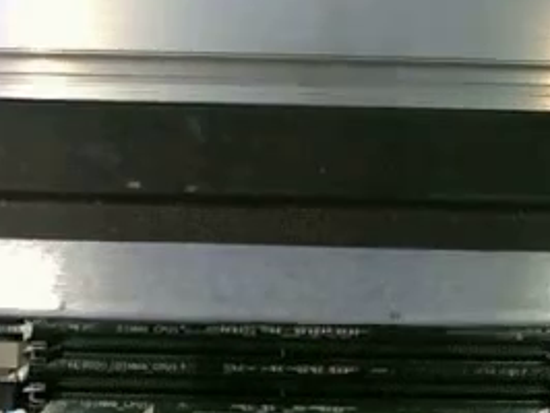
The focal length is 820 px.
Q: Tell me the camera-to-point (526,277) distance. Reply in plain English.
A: It's roughly 2.8 inches from the lens.
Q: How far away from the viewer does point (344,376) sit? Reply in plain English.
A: About 8.6 inches.
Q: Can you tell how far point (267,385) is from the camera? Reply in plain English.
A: 8.6 inches.
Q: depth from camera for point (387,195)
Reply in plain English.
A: Maybe 2.8 inches.
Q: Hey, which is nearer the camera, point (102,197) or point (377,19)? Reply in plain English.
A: Point (102,197), it seems.
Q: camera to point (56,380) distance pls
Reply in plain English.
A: It's about 8.4 inches away.
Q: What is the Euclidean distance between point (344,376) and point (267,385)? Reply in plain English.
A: Around 0.8 inches, point to point.
